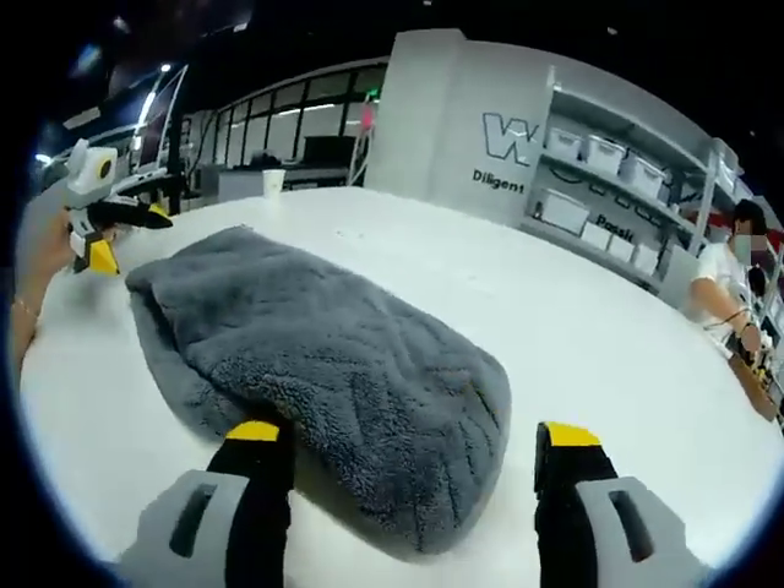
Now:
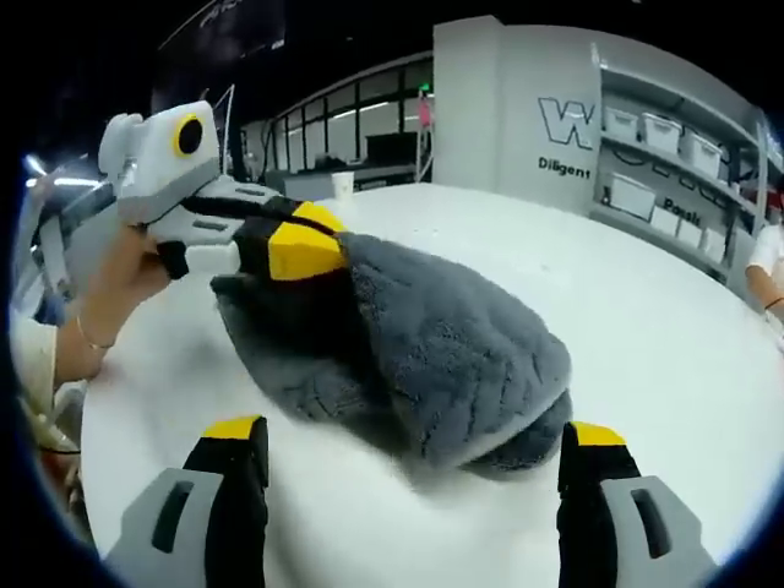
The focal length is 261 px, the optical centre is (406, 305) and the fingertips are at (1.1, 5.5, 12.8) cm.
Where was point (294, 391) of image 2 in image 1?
[196, 408]
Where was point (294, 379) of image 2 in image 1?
[195, 395]
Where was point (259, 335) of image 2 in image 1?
[164, 343]
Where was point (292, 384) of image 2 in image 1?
[193, 400]
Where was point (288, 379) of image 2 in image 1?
[189, 394]
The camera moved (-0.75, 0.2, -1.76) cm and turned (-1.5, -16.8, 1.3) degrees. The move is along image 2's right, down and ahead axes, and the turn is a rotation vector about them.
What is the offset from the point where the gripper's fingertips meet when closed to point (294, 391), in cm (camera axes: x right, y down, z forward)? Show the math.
Match in image 1: (196, 408)
Lens distortion: too large to triangulate
Depth ≈ 15.1 cm
Right of the camera ≈ -7.2 cm
Down from the camera ≈ 5.6 cm
From the fingertips = (right, down, depth) − fingertips = (-7.2, 5.6, 15.1) − (1.1, 5.5, 12.8) = (-8.3, 0.1, 2.3) cm
If I closed now, would that point be between the fingertips? no
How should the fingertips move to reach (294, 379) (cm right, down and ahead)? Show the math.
Match in image 1: (195, 395)
Lens distortion: too large to triangulate
Depth ≈ 15.7 cm
Right of the camera ≈ -7.4 cm
Down from the camera ≈ 4.9 cm
From the fingertips = (right, down, depth) − fingertips = (-7.4, 4.9, 15.7) − (1.1, 5.5, 12.8) = (-8.5, -0.6, 2.9) cm
If I closed now, would that point be between the fingertips? no
